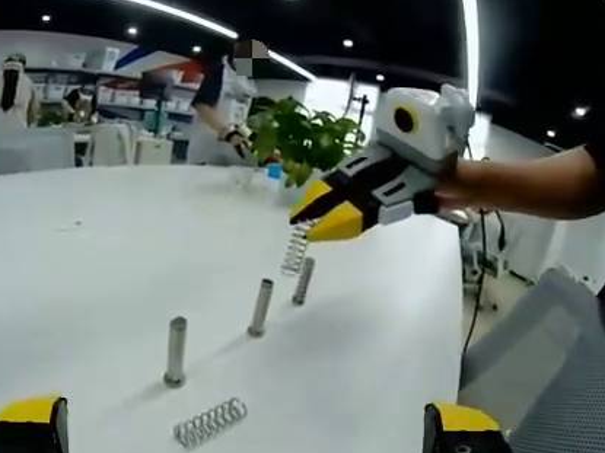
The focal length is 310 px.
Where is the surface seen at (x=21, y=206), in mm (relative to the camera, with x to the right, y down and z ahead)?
(-558, -62, 430)

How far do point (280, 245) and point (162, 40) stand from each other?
17.602 feet

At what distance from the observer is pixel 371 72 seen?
186.51 inches

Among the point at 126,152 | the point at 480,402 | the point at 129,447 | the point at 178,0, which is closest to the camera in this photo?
the point at 129,447

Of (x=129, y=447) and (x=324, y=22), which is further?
(x=324, y=22)

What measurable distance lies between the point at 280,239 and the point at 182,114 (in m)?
4.759

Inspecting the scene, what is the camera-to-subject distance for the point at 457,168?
11.26 inches

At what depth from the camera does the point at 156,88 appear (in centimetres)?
334.1

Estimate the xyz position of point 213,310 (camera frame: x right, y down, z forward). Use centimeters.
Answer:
(-9.2, 8.8, 30.5)

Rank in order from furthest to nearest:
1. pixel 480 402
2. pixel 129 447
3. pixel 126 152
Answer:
1. pixel 126 152
2. pixel 480 402
3. pixel 129 447

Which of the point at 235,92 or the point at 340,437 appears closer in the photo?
the point at 340,437

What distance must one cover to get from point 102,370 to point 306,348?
0.188m

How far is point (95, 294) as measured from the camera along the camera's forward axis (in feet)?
0.865

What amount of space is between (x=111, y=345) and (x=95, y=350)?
0.015m

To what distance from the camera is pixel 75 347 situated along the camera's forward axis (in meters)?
0.186

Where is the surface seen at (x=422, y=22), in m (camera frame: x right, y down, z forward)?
(1.592, -2.572, 3.048)

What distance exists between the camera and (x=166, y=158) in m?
3.029

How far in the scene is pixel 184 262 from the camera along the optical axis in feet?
1.289

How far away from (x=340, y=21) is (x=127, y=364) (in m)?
4.596

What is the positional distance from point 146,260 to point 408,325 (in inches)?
14.31

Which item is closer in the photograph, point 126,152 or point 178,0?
point 126,152

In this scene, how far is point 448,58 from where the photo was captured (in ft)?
11.824

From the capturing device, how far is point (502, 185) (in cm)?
28.2
